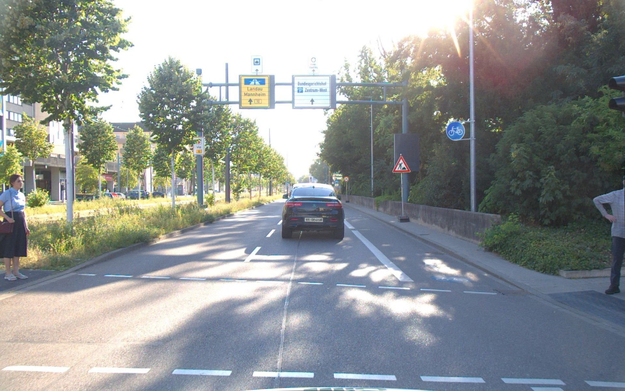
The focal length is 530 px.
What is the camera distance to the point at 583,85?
16.9 metres

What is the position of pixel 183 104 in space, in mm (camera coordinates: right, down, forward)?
(-5679, -3542, 22283)

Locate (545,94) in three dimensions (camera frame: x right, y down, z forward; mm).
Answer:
(7737, -3168, 17823)

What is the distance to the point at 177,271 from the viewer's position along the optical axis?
33.4 ft

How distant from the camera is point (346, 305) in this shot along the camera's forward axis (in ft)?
24.0

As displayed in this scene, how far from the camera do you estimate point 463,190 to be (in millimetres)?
21806

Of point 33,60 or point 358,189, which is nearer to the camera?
point 33,60

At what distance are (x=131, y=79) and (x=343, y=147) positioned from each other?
5314 cm

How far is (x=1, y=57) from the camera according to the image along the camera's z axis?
11.5 m

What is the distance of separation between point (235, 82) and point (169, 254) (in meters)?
16.5

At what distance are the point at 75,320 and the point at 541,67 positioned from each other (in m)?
16.4

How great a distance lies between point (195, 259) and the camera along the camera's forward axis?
469 inches

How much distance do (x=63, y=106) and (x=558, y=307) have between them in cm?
1176

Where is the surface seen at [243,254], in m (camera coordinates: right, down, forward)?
(-1.83, 1.46, 12.99)

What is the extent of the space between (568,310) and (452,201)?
1507cm

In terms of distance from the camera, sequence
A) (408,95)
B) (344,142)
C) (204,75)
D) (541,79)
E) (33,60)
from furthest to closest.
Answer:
(344,142)
(408,95)
(204,75)
(541,79)
(33,60)

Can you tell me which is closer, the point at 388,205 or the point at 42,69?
the point at 42,69

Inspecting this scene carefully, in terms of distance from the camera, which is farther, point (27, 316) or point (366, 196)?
point (366, 196)

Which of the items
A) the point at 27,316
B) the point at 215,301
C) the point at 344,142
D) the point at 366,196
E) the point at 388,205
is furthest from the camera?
the point at 344,142

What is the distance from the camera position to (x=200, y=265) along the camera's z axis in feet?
36.2

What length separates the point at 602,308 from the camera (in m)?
7.42

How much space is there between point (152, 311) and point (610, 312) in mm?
6068

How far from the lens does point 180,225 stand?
19056mm
